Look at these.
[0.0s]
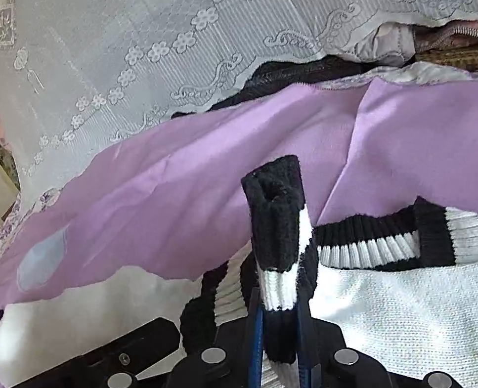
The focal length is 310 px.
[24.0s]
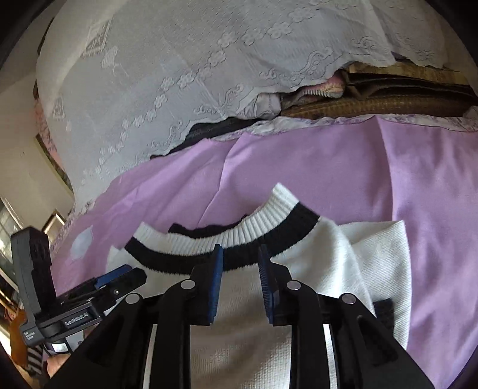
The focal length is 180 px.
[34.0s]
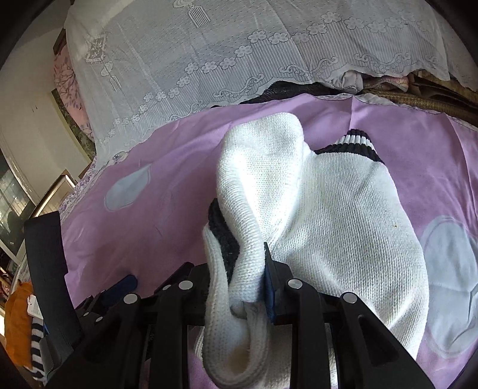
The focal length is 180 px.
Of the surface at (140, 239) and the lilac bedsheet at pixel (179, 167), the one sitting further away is the lilac bedsheet at pixel (179, 167).
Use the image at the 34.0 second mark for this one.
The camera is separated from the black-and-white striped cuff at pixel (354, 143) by 0.157 metres.
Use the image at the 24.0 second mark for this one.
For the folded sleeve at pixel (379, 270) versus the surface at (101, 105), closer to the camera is the folded sleeve at pixel (379, 270).
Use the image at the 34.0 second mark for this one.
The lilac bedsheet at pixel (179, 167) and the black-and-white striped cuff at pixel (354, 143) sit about 0.290 metres from each other.
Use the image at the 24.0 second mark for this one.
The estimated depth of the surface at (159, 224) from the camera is 0.299 metres.
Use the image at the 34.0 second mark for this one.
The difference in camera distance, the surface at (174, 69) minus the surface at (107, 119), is -0.153 metres.
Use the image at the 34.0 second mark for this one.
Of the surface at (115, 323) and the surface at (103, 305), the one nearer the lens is the surface at (115, 323).
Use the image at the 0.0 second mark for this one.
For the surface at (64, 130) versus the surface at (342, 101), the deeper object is the surface at (64, 130).
